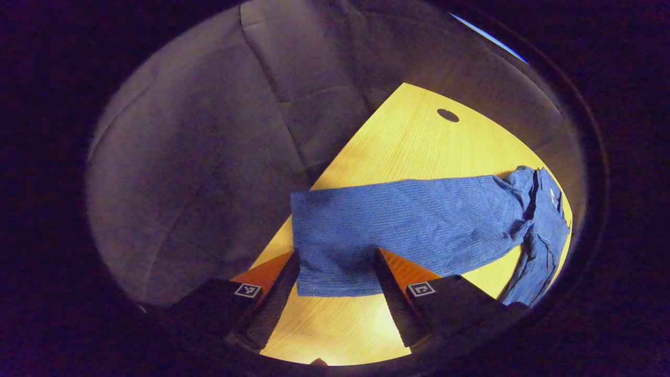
Input: What is the depth value of the spot at (289, 248), in cm? Write numbers in words.
Output: Seventeen centimetres.
Input: How far do you reckon the spot at (399, 159) is from the spot at (414, 118), in cm? Write numbers in words.
Output: Fourteen centimetres.
Input: Is the camera closer to the spot at (414, 118) than to the spot at (442, 166)?
Output: No.
Input: From the viewpoint of this shot, is the spot at (402, 267) under 25 centimetres away?
Output: Yes.
